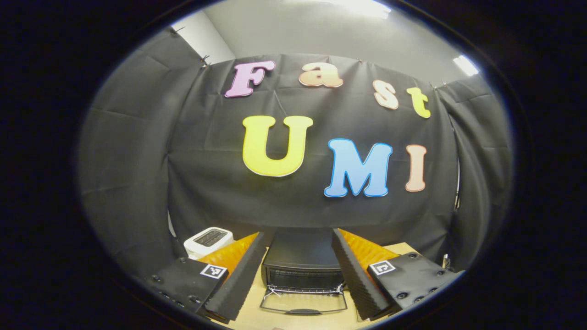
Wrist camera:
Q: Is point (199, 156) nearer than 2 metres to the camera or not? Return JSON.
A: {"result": true}
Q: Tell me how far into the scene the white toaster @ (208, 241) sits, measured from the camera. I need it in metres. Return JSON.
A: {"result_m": 0.425}
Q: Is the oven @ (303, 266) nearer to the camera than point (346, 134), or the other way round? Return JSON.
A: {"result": "oven @ (303, 266)"}
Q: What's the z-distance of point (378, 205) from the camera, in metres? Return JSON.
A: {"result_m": 0.651}
